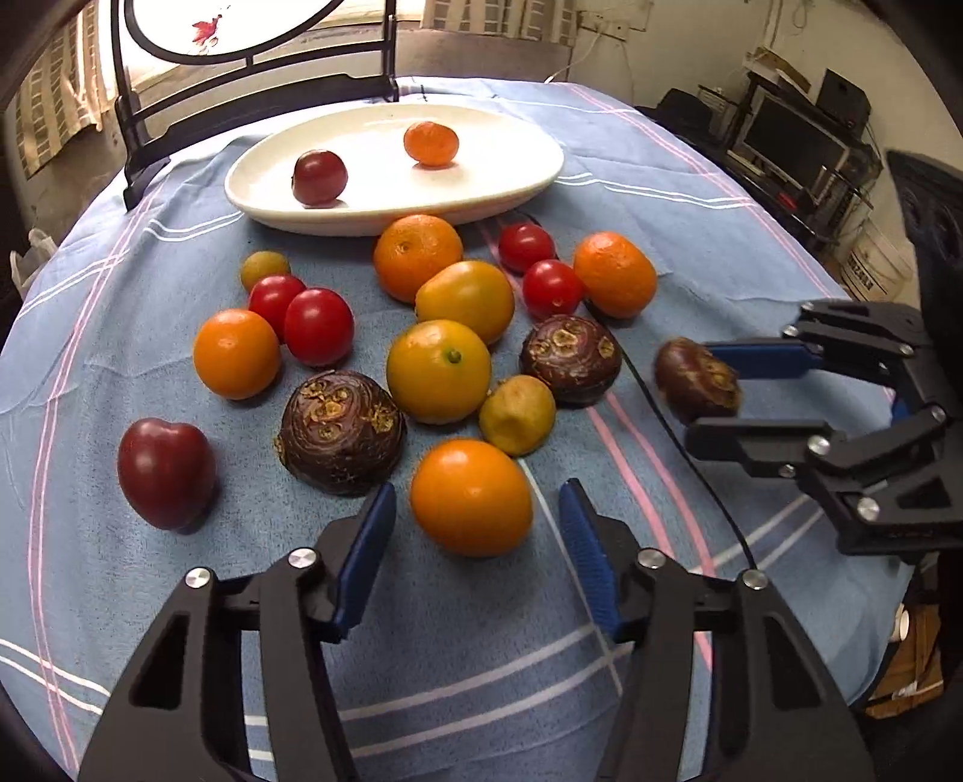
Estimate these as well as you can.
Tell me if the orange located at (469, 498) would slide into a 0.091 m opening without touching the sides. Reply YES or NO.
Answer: YES
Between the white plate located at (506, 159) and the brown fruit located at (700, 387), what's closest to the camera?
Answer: brown fruit
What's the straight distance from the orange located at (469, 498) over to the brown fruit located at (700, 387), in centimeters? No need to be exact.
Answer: 8
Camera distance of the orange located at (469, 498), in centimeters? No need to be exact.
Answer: 10
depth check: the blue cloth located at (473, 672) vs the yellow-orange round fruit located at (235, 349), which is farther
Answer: yellow-orange round fruit
